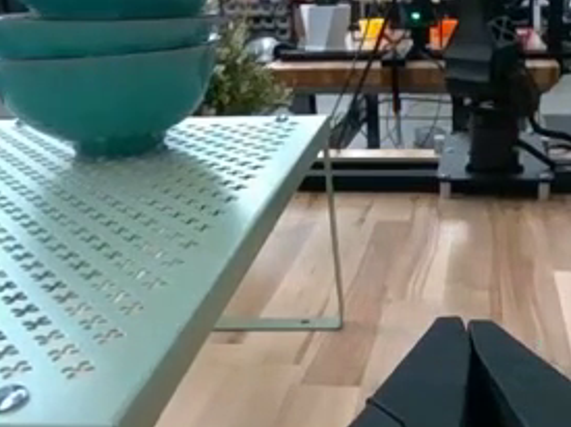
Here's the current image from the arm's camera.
Input: Compared to the spot at pixel 187,224, how much farther from the lens is the spot at pixel 356,363? Roughly is fine.
Output: ~7 inches
Input: I'm wondering how far the spot at pixel 422,409 is from the spot at pixel 356,363. Roughly is fine.
Output: ~15 inches
Input: Of the spot at pixel 530,83 and the spot at pixel 422,409, which is a longer way from the camera?
Output: the spot at pixel 530,83
Input: Which is at a greater distance from the camera, the spot at pixel 98,112 or the spot at pixel 424,245?
Output: the spot at pixel 424,245
Input: How far off is the spot at pixel 25,40 from whoever took this picture? Roughly is fine.
Output: ~14 inches
Input: Could you work out the distance between the spot at pixel 25,40 and the spot at pixel 187,224? Roughly is fine.
Output: ~6 inches
